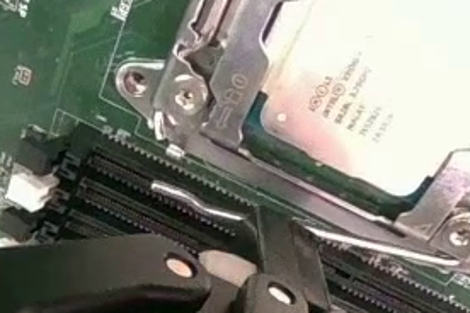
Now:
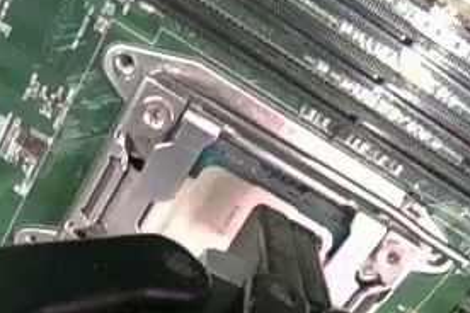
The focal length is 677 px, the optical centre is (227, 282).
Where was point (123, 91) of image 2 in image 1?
out of view
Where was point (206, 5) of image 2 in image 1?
out of view
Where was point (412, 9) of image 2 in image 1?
out of view
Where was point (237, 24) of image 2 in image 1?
out of view
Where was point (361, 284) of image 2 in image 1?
out of view
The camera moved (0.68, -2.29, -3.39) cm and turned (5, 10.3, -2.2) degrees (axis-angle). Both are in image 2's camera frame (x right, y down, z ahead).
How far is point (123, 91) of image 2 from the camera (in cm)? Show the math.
Same point in image 1: out of view, so can't triangulate
Estimated depth ≈ 16.3 cm
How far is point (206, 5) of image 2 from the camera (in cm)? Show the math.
Same point in image 1: out of view, so can't triangulate
Estimated depth ≈ 15.2 cm
